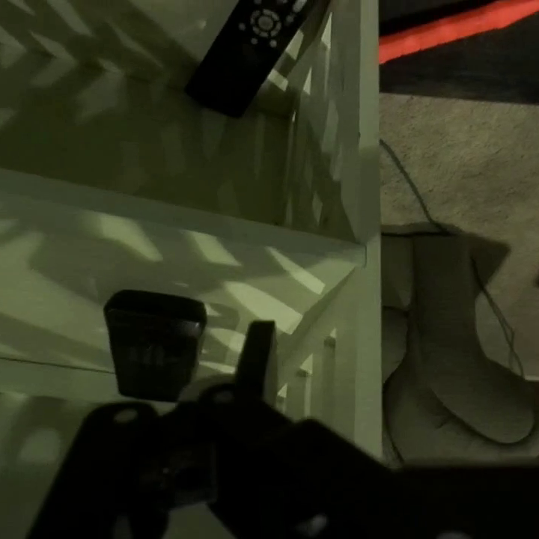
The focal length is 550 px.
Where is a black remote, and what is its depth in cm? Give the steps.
Pixel: (263, 23)
Opposite edges: (223, 27), (275, 63)
Apparent span = sqrt((275 - 223)**2 + (63 - 27)**2) = 63 px
Real span ~ 5.5 cm
Distance from the camera = focal length * real span / apparent span = 550 * 5.5 / 63 = 48.0 cm
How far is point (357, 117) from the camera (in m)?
0.313
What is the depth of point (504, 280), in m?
1.843
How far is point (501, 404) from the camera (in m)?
1.316
